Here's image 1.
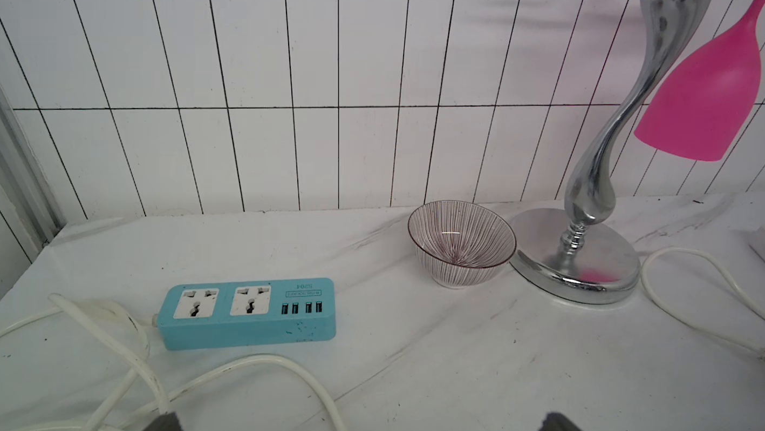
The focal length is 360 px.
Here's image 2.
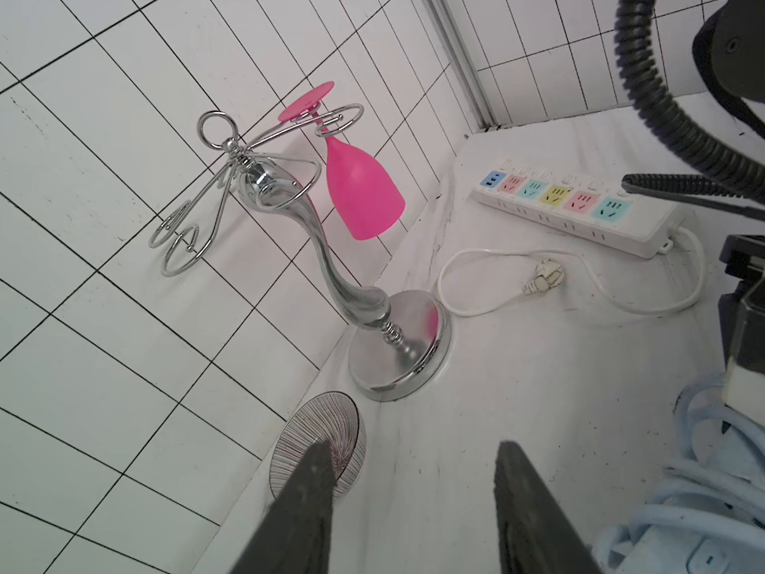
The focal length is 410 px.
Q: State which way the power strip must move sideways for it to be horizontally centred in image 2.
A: Left.
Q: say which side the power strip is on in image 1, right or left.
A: Left.
